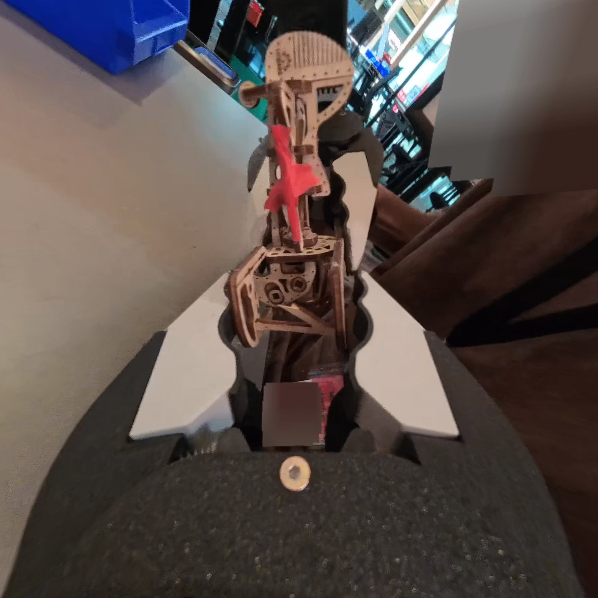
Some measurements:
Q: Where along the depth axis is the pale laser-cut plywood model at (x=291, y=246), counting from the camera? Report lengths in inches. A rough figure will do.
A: 5 in
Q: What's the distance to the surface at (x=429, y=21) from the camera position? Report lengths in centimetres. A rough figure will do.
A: 419 cm
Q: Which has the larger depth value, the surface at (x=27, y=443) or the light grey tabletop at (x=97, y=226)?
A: the light grey tabletop at (x=97, y=226)
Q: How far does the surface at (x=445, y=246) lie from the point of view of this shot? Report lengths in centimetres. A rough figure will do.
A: 23 cm
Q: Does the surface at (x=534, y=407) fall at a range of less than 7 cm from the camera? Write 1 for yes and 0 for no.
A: 0
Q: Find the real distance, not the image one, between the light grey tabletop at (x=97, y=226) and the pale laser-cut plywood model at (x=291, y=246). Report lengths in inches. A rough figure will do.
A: 7 in
